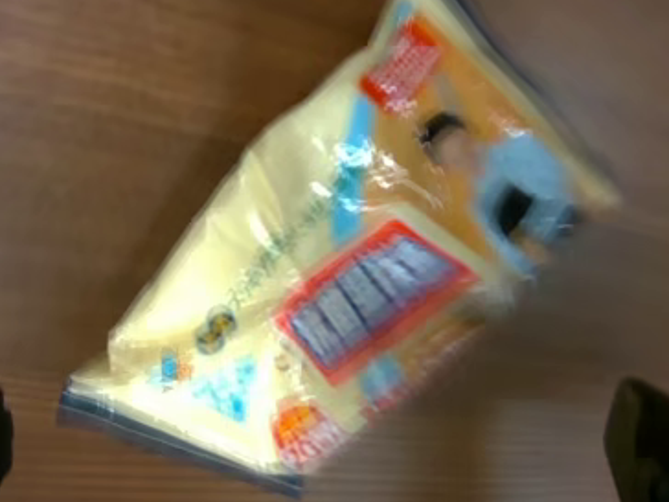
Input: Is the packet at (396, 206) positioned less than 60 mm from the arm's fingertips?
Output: No
